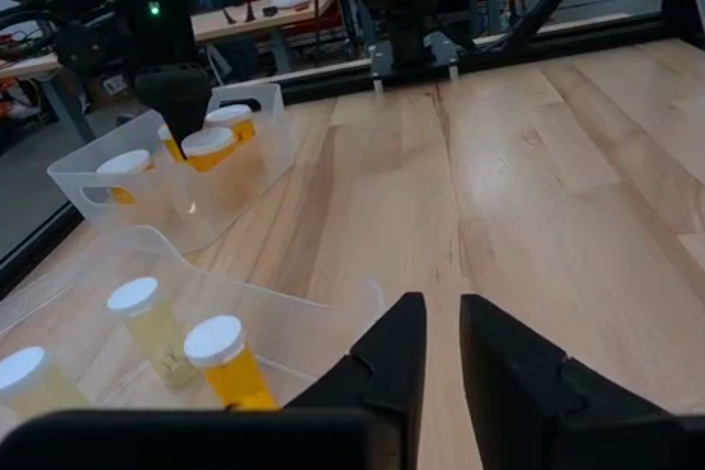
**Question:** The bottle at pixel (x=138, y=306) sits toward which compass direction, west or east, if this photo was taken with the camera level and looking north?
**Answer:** west

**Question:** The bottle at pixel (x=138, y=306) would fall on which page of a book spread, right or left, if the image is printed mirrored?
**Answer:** right

